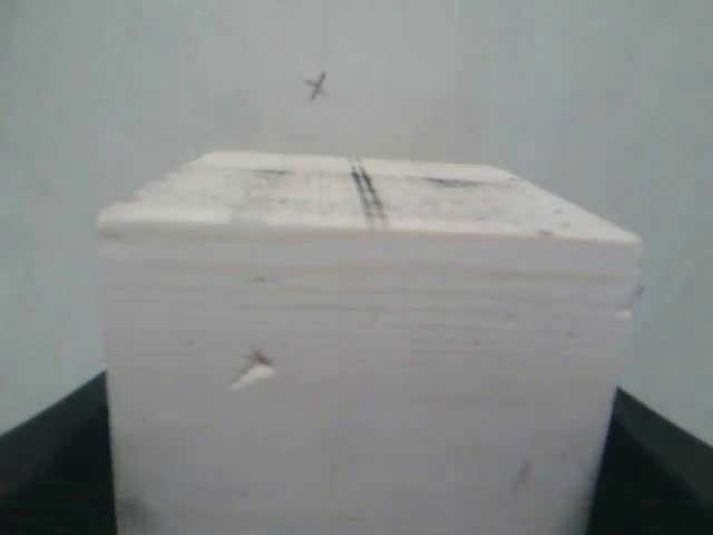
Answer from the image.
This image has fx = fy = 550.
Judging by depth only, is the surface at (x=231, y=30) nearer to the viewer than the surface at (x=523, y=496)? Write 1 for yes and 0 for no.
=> 0
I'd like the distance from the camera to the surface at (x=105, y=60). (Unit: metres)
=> 0.181 meters.
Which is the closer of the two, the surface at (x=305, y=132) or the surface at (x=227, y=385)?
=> The surface at (x=227, y=385).
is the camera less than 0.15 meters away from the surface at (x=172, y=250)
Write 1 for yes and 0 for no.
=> 1
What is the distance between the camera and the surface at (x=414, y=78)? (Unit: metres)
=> 0.182 meters.
